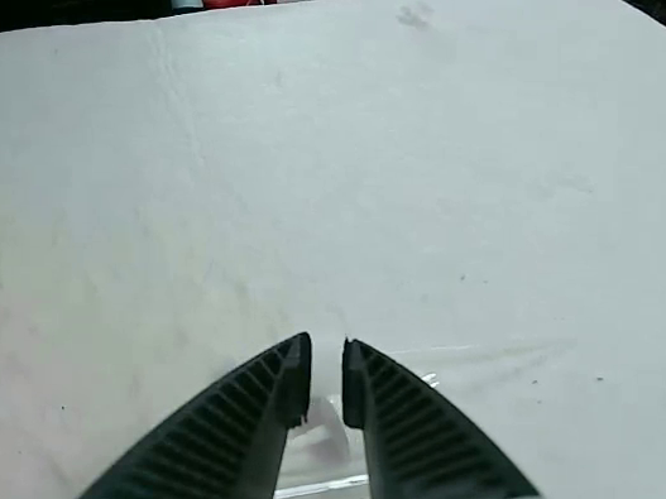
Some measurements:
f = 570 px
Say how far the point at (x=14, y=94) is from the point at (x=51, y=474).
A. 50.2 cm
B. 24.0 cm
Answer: B. 24.0 cm
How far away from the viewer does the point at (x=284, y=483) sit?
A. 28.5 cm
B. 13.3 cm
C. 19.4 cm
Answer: C. 19.4 cm
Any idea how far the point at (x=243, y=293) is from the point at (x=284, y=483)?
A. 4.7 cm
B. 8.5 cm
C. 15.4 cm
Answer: B. 8.5 cm
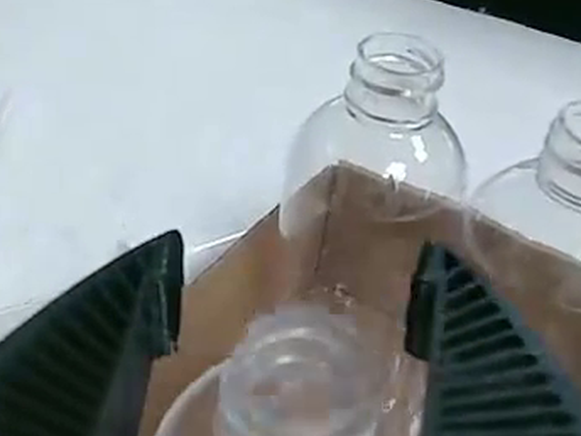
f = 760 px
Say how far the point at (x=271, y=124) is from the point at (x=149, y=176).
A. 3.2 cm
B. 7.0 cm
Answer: B. 7.0 cm
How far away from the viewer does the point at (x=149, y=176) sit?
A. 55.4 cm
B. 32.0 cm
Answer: B. 32.0 cm
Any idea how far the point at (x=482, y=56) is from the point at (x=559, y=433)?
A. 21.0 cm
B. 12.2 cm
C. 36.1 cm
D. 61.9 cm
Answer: C. 36.1 cm
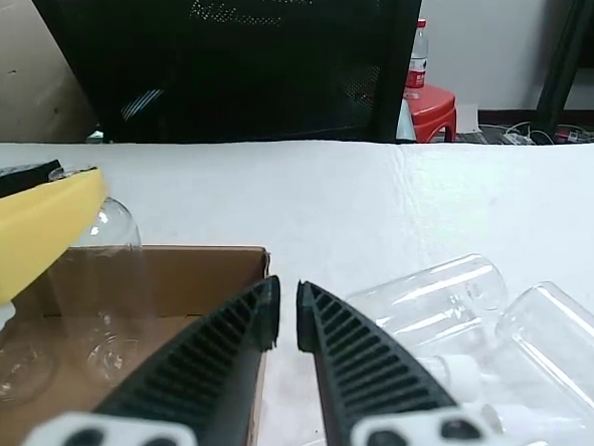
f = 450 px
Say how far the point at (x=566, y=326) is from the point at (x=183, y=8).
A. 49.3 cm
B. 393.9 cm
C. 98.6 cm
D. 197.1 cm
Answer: A. 49.3 cm
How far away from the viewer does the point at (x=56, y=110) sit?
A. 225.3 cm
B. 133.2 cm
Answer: B. 133.2 cm
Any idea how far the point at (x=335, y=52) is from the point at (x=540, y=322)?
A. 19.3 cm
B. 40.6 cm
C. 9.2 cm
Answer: B. 40.6 cm
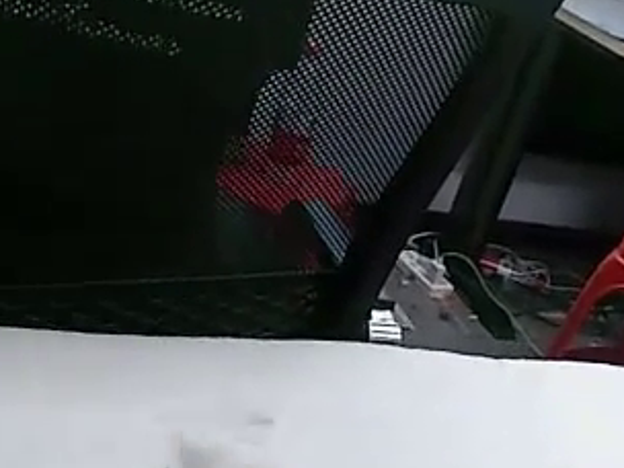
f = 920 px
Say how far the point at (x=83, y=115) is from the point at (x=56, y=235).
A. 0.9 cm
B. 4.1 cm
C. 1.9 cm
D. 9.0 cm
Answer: D. 9.0 cm
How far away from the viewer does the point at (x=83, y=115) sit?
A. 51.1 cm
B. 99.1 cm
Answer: A. 51.1 cm
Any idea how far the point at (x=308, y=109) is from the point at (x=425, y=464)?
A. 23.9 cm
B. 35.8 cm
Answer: A. 23.9 cm
